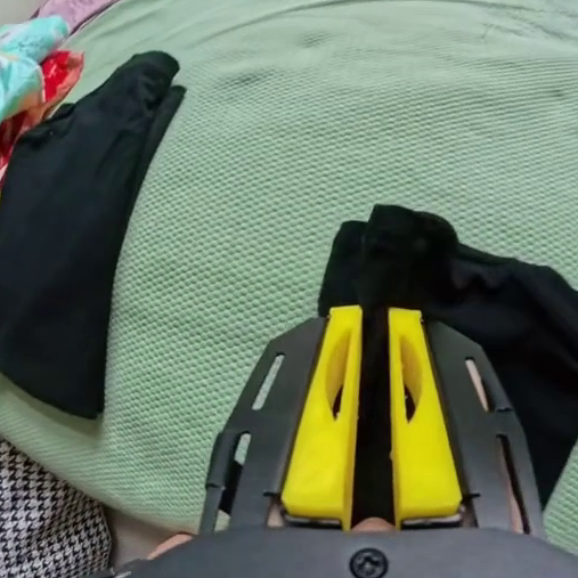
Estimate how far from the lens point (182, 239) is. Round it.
29 centimetres

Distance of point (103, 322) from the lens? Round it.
29 centimetres

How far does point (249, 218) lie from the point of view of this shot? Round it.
28 centimetres

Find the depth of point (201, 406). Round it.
26 centimetres

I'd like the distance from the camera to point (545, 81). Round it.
24 centimetres

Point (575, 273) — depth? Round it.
19 centimetres

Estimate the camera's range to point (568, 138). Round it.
22 centimetres

